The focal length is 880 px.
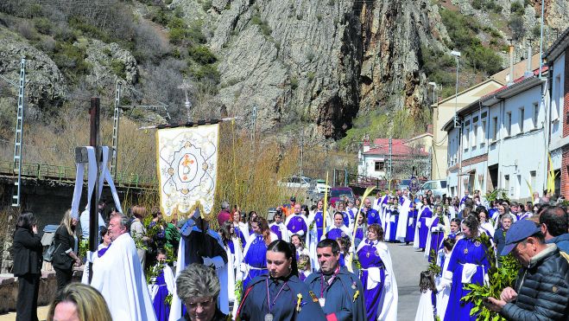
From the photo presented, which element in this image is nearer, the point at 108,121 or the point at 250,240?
the point at 250,240

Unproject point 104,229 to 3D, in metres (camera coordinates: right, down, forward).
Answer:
(-2.46, 0.95, 12.09)

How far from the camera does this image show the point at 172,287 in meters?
11.9

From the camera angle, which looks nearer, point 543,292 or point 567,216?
point 543,292

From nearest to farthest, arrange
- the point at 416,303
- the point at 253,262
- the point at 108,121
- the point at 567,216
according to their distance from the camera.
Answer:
the point at 567,216, the point at 253,262, the point at 416,303, the point at 108,121

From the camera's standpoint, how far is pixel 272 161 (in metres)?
39.9

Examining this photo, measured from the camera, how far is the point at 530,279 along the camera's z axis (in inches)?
232

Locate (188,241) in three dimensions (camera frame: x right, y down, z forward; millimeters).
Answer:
(-1161, 983, 10672)

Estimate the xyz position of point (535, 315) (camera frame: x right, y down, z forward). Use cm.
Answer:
(161, 99, 565)

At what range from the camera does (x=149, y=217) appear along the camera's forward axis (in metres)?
15.3

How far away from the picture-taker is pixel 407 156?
253 feet

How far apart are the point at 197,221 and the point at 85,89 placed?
6506 centimetres

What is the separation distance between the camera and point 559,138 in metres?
28.1

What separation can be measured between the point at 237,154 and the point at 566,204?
23.8 metres

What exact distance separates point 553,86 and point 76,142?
97.7ft

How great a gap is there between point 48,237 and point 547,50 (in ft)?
67.7

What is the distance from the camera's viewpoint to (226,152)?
3650 cm

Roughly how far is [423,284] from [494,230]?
16.6 ft

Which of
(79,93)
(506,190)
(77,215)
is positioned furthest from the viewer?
(79,93)

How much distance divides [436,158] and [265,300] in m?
54.2

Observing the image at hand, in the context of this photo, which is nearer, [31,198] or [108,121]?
[31,198]

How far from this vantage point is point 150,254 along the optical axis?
12.2m

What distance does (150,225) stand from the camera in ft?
45.3
